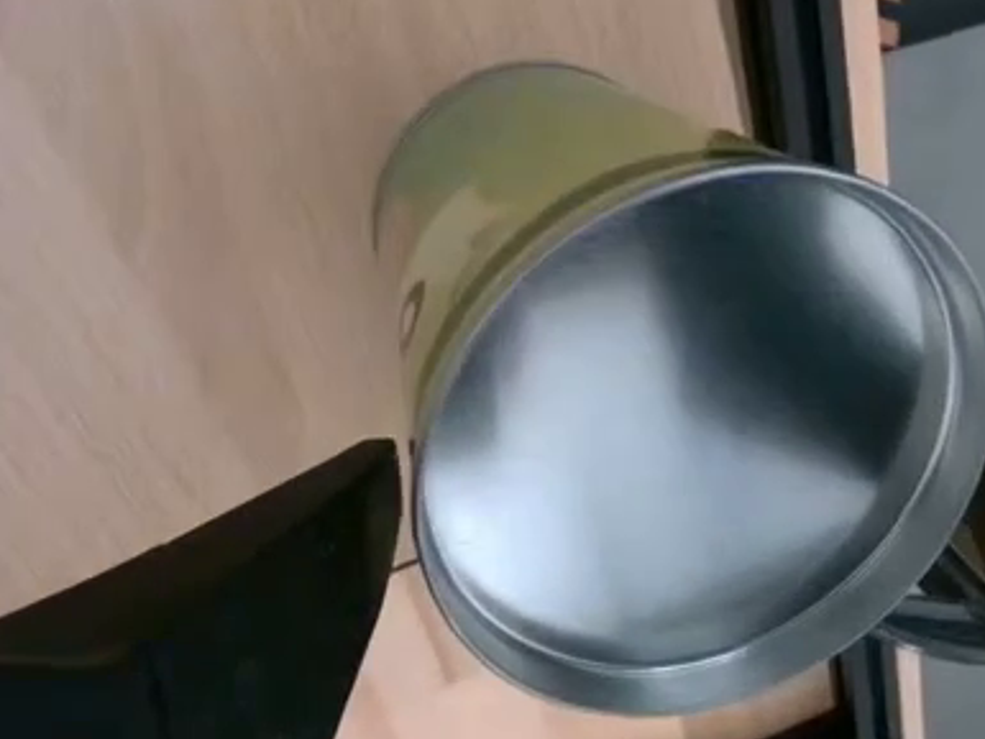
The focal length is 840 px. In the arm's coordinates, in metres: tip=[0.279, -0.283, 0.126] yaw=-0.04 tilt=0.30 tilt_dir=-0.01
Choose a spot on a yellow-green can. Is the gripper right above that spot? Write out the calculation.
Yellow-green can: at (676, 412)
Spot straight below the gripper: (650, 405)
Offset right in the image ≈ 0.004 m
Offset up in the image ≈ -0.002 m
Image right, in the arm's axes = (cos(yaw), sin(yaw)) = (cos(-0.04), sin(-0.04)) = (0.999, -0.040)
Image up, in the arm's axes = (-sin(yaw), cos(yaw)) = (0.040, 0.999)
Move = offset right × image right + offset up × image up = 0.004 × (0.999, -0.040) + (-0.002) × (0.040, 0.999) = (0.004, -0.002) m
Target = tip + move = (0.279, -0.283) + (0.004, -0.002) = (0.283, -0.285) m
Length of the move = √(0.004² + (-0.002)²) = 0.004 m
Lined up (within 0.02 m)? 0.004 < 0.02, so yes
